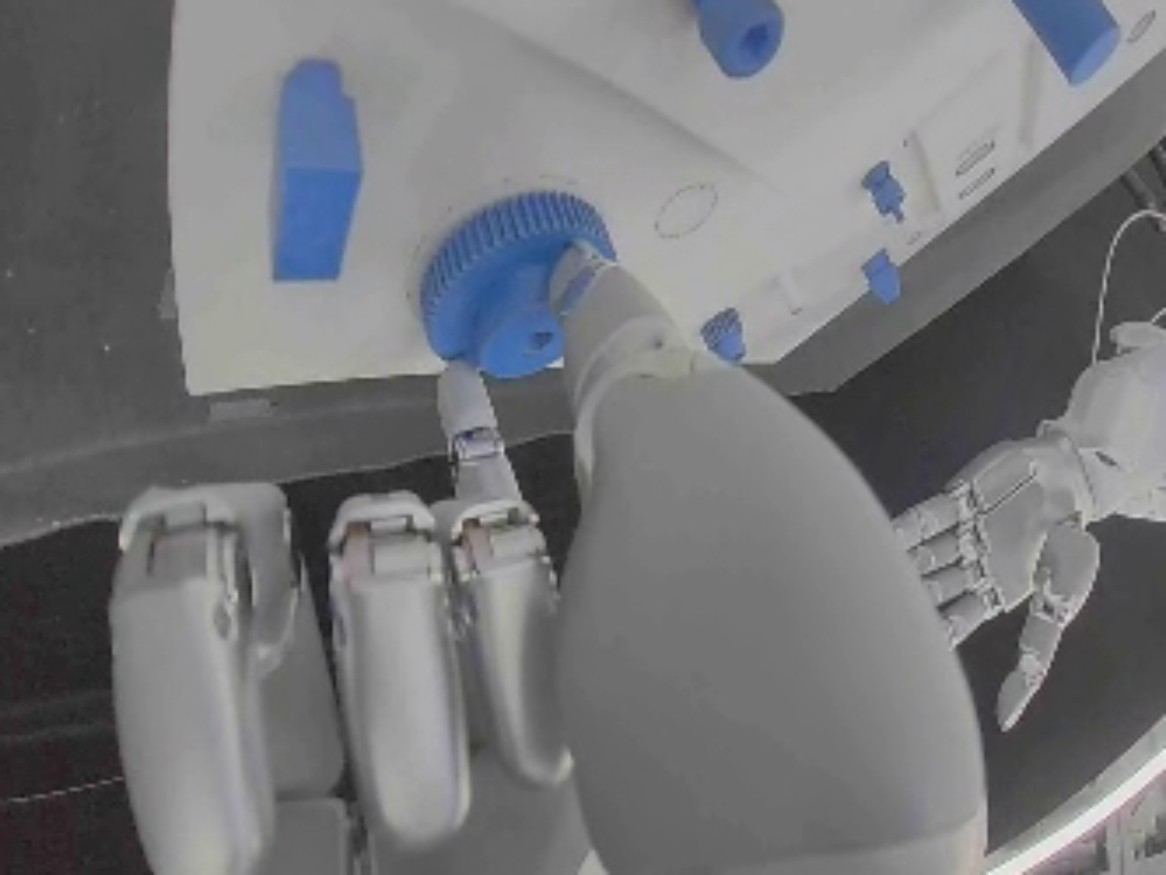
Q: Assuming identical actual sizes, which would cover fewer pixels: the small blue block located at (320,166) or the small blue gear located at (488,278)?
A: the small blue gear
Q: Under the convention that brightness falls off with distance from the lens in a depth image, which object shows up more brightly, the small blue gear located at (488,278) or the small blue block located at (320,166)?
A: the small blue block
